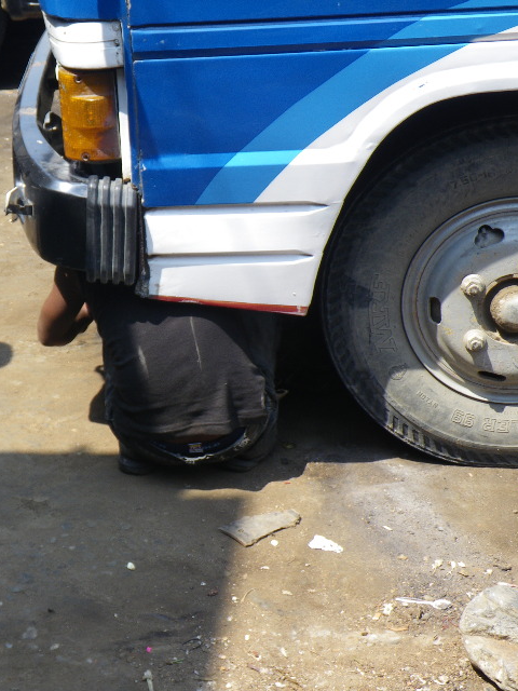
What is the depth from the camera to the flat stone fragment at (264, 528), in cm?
283.5
